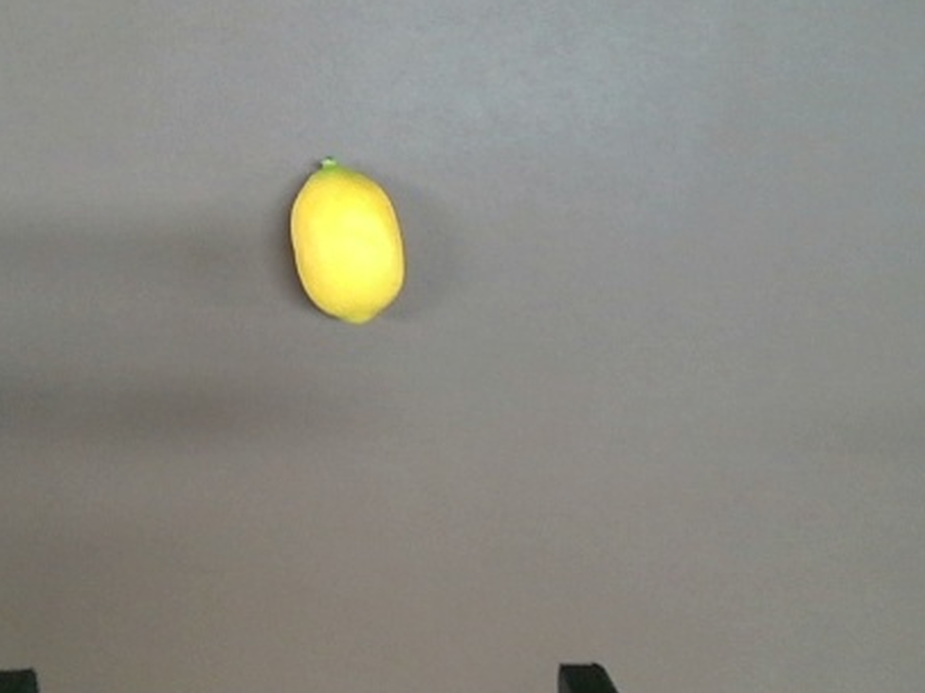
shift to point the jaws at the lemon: 0.4 cm to the right, then 9.5 cm up.
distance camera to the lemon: 46.7 cm.
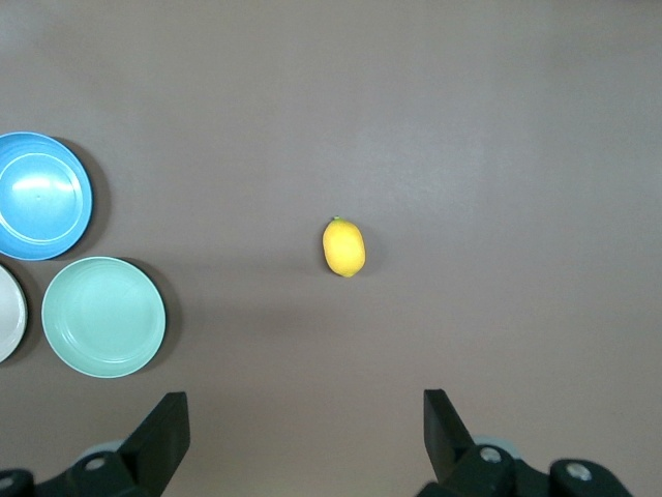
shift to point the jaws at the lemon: 2.7 cm to the right, then 2.8 cm up.
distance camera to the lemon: 58.0 cm.
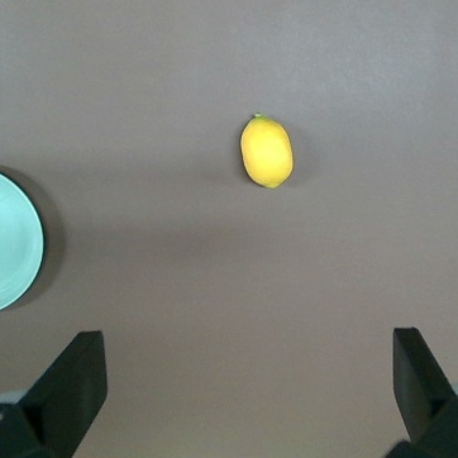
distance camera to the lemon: 58.0 cm.
